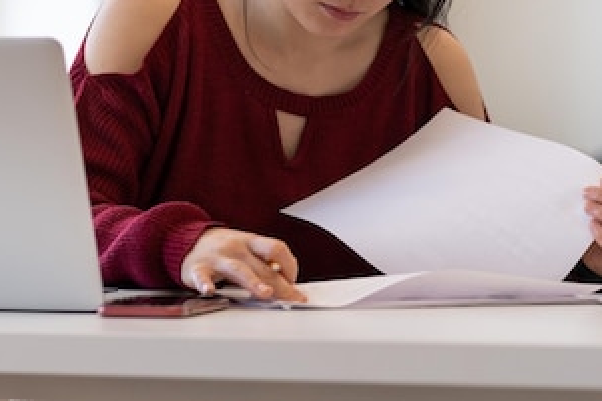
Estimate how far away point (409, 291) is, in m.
2.625
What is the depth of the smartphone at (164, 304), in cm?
251.1
